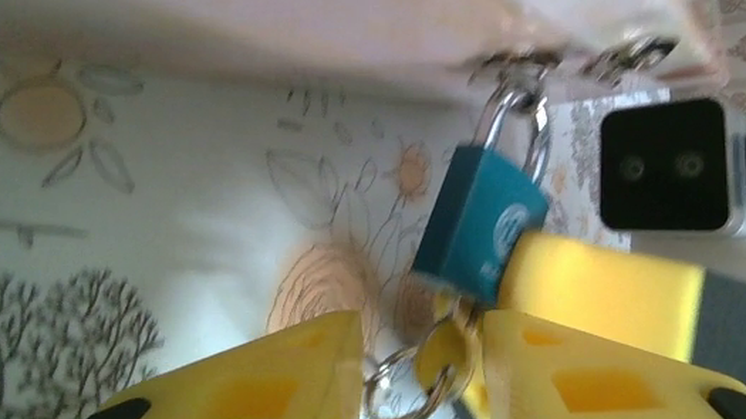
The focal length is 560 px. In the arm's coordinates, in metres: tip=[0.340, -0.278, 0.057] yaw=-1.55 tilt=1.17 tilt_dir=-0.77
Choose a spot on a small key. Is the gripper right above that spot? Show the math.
Small key: pixel (449, 348)
Going straight down, the gripper lands at: (429, 333)
Offset right in the picture: about 0.010 m
Offset up in the picture: about -0.003 m
Picture right, in the arm's axes = (cos(yaw), sin(yaw)) = (cos(-1.55), sin(-1.55)) = (0.021, -1.000)
Picture up, in the arm's axes = (-sin(yaw), cos(yaw)) = (1.000, 0.021)
Move = offset right * picture right + offset up * picture up = 0.010 * (0.021, -1.000) + (-0.003) * (1.000, 0.021) = (-0.003, -0.010) m
Goal = tip + move = (0.340, -0.278) + (-0.003, -0.010) = (0.337, -0.288) m
Distance to move = sqrt((-0.003)^2 + (-0.010)^2) = 0.010 m
Lined up (within 0.02 m)? 0.010 < 0.02, so yes
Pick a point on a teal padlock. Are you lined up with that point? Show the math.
Teal padlock: pixel (478, 223)
Going straight down, the gripper lands at: (429, 333)
Offset right in the picture: about -0.003 m
Offset up in the picture: about 0.018 m
Picture right, in the arm's axes = (cos(yaw), sin(yaw)) = (cos(-1.55), sin(-1.55)) = (0.021, -1.000)
Picture up, in the arm's axes = (-sin(yaw), cos(yaw)) = (1.000, 0.021)
Move = offset right * picture right + offset up * picture up = -0.003 * (0.021, -1.000) + 0.018 * (1.000, 0.021) = (0.018, 0.003) m
Goal = tip + move = (0.340, -0.278) + (0.018, 0.003) = (0.358, -0.275) m
Distance to move = sqrt(0.018^2 + 0.003^2) = 0.018 m
Lined up (within 0.02 m)? 0.018 < 0.02, so yes
